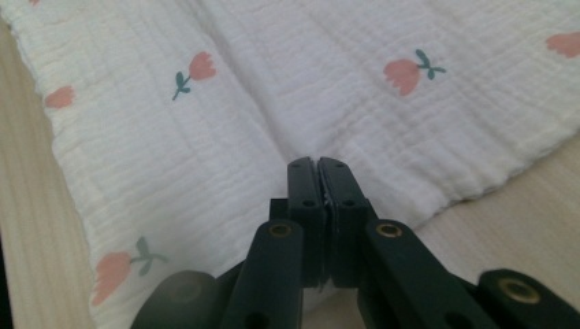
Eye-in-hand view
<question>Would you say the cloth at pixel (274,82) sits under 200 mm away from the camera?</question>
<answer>Yes.</answer>
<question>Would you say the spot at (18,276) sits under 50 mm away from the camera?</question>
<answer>No.</answer>
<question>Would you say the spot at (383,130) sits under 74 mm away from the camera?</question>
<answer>No.</answer>
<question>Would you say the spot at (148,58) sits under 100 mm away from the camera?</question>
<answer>No.</answer>
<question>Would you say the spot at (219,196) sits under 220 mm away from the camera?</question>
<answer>Yes.</answer>
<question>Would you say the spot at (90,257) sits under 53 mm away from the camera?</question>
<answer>No.</answer>
